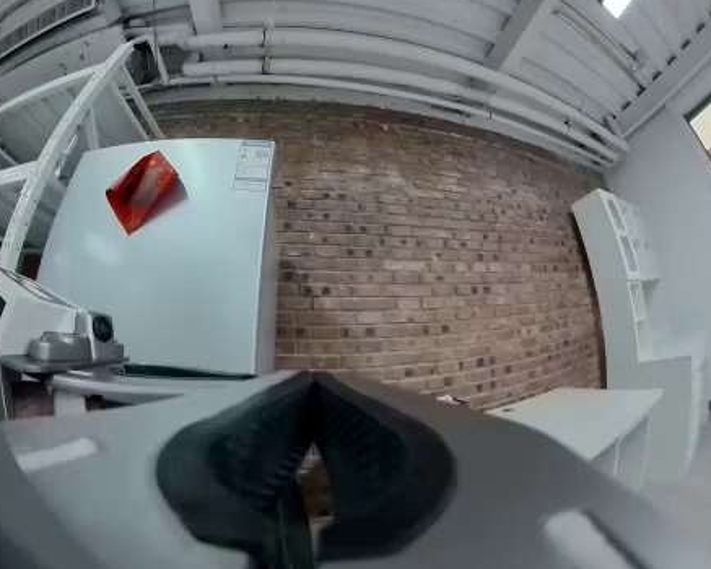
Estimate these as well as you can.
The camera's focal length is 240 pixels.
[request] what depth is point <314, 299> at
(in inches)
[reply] 40.5 in.
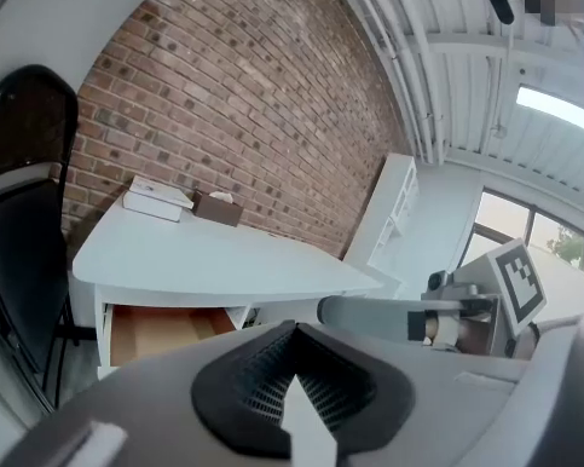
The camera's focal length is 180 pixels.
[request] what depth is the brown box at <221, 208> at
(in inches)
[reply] 28.7 in.
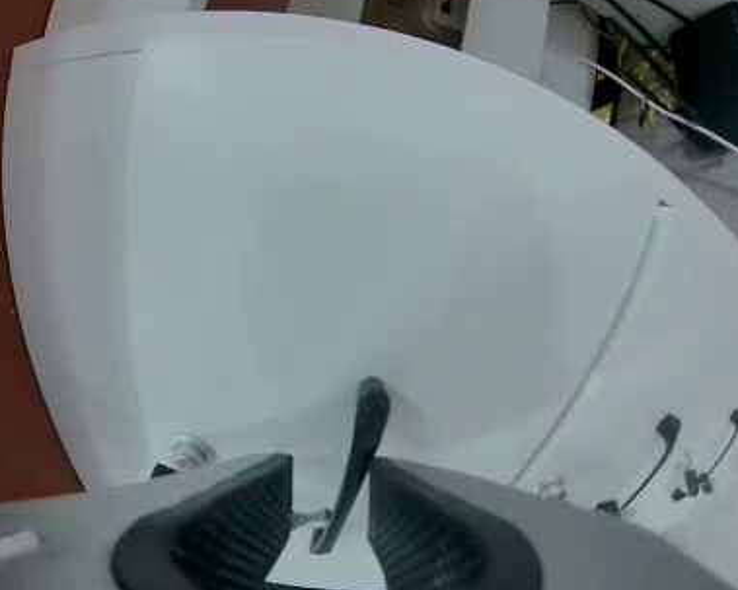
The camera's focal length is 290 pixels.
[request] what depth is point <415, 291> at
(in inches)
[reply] 3.5 in.
